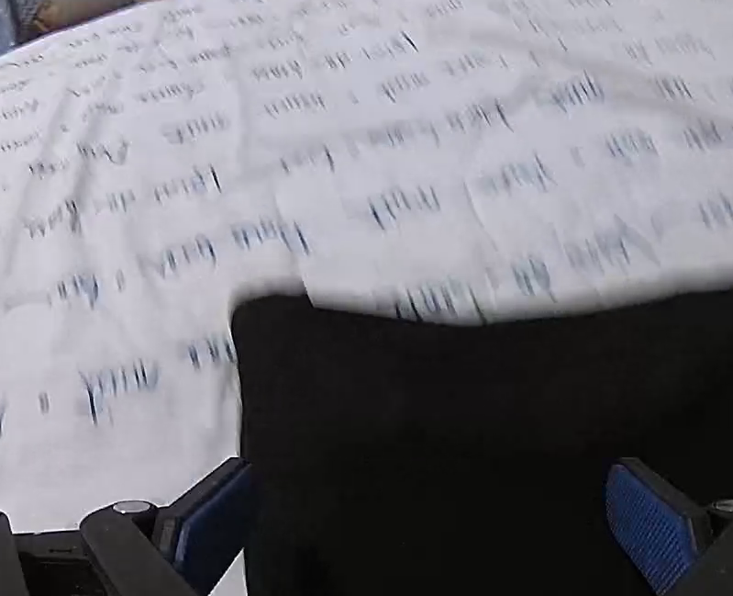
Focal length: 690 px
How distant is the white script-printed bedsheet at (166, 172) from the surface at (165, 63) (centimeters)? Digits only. 18.1
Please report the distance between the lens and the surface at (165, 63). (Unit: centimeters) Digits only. 50.4
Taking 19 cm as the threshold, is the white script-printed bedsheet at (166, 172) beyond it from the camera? Yes.
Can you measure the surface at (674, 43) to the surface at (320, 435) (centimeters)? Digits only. 38.8
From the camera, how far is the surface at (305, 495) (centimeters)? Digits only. 18.4
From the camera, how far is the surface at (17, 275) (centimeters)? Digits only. 31.0
